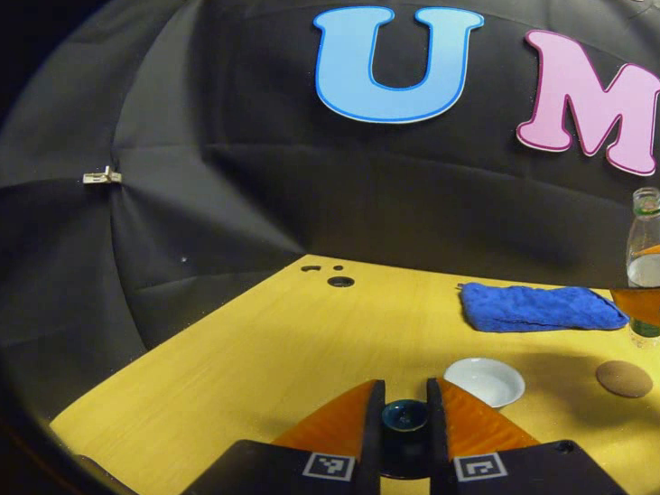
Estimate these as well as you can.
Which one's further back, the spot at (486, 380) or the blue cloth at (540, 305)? blue cloth
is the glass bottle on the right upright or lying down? upright
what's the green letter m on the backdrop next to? the m is pink, and it's next to a blue u
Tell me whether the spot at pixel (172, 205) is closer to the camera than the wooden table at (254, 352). no
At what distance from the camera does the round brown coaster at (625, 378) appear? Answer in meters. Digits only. 0.190
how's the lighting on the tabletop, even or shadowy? the tabletop is fairly bright, with some soft shadows on the right side.
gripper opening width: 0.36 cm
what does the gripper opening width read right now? the gripper opening width reads 0.36 cm.
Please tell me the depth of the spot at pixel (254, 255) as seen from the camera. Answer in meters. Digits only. 0.768
